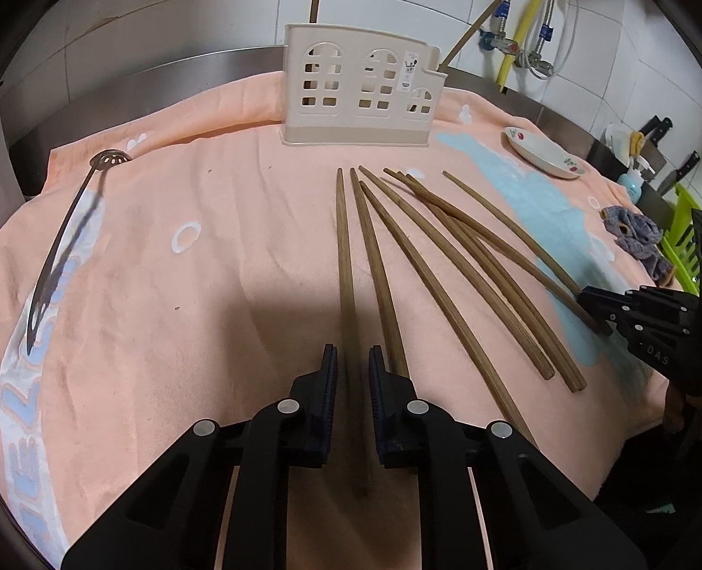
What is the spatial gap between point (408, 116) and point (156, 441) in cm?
37.0

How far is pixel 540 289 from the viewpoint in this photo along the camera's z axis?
0.582ft

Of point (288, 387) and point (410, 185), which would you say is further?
point (410, 185)

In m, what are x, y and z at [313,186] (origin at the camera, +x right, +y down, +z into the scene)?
(-0.031, -0.081, 0.217)

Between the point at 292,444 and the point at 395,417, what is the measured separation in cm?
3.1

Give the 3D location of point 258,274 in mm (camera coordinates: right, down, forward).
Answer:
(-53, -6, 151)

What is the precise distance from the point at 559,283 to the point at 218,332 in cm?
25.4

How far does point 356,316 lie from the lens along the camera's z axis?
5.63 inches

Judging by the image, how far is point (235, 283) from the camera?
0.14m

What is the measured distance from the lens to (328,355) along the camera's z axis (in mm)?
111

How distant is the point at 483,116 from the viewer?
16.79 inches

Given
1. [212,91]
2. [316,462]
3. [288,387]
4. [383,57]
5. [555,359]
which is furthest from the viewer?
[212,91]

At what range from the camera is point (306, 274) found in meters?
0.16

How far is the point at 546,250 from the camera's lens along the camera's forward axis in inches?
8.40

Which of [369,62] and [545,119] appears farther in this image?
[545,119]

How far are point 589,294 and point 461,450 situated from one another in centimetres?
20.4

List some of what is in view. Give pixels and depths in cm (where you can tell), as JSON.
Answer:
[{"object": "outermost chopstick", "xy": [344, 246], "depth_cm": 17.5}, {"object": "worktop", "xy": [127, 86]}, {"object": "slotted spoon", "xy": [60, 237]}]

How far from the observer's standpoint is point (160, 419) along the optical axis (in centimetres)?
9.0
